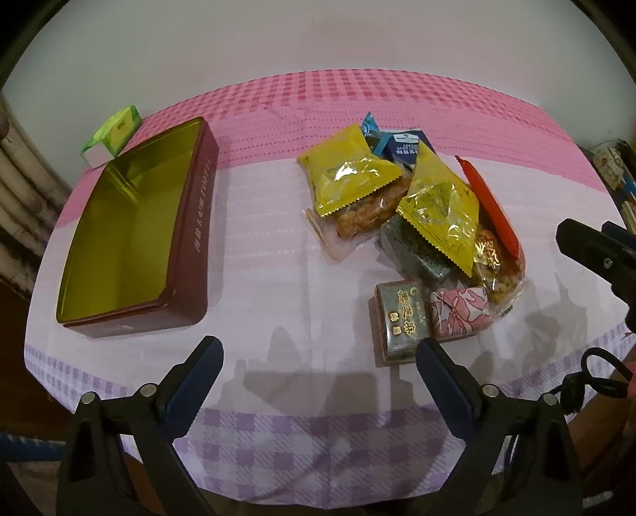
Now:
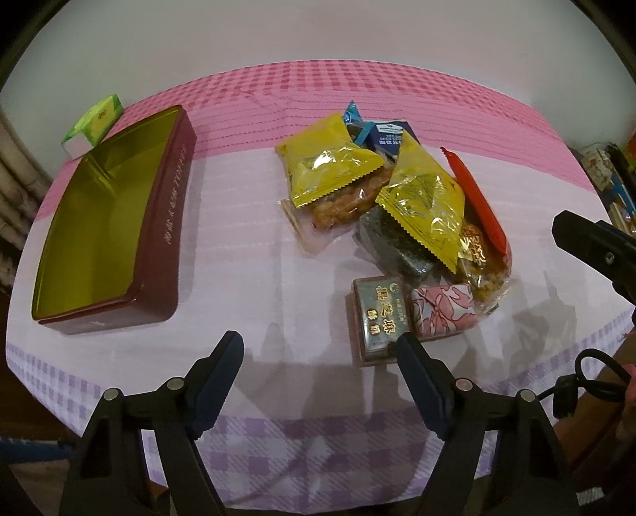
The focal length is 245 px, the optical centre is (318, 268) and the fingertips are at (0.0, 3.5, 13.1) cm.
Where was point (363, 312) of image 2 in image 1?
[386, 314]
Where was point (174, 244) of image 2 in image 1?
[202, 252]
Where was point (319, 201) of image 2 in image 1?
[342, 210]
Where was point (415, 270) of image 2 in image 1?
[433, 274]
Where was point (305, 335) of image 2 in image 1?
[331, 337]
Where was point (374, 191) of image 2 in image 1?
[394, 200]
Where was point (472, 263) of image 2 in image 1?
[486, 267]
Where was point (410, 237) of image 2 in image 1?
[428, 244]
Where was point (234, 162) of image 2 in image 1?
[257, 173]
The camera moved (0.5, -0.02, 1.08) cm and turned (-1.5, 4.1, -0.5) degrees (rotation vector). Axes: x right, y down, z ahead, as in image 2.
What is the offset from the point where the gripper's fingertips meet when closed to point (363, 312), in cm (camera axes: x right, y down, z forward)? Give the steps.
In image 1: (386, 314)
Lens distortion: small
With the camera's turn undone = (386, 314) rotated by (1.5, -4.1, 0.5) degrees = (367, 307)
Disparity in y = 307 − 312 = -5 px, too small to triangulate
Depth by eye ≈ 13.4 cm
Right of the camera = (x − centre x) × depth ÷ focal length = (363 − 318) × 13.4 ÷ 245 = 2.5 cm
Down from the camera = (y − centre y) × depth ÷ focal length = (312 − 268) × 13.4 ÷ 245 = 2.4 cm
From the fingertips = (right, down, depth) − fingertips = (2.5, 2.4, 13.4) − (0.0, 3.5, 13.1) = (2.5, -1.1, 0.3) cm
Between the fingers? maybe
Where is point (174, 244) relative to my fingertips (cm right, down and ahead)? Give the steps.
In image 1: (202, 252)
Lens distortion: too large to triangulate
Depth by eye ≈ 17.0 cm
Right of the camera ≈ -11.5 cm
Down from the camera ≈ -1.9 cm
From the fingertips = (right, down, depth) − fingertips = (-11.5, -1.9, 17.0) − (0.0, 3.5, 13.1) = (-11.5, -5.4, 3.9) cm
Between the fingers? no
